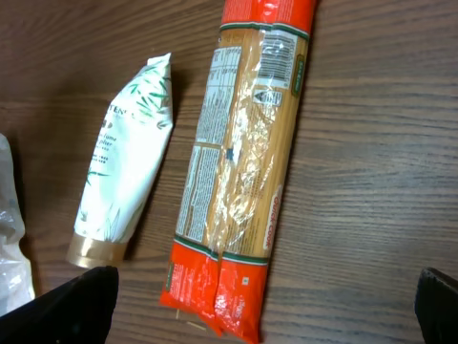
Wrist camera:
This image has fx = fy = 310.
Please say if the long orange spaghetti packet at pixel x=232, y=199 is on the left or right of the tool. Format: JSON
Answer: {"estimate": "left"}
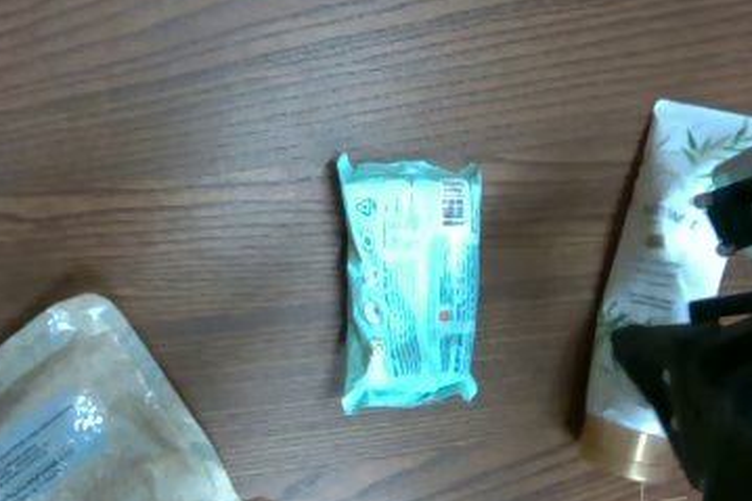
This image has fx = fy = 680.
Please say if the teal packet at pixel x=411, y=204 is on the left or right of the tool. Format: JSON
Answer: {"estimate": "right"}
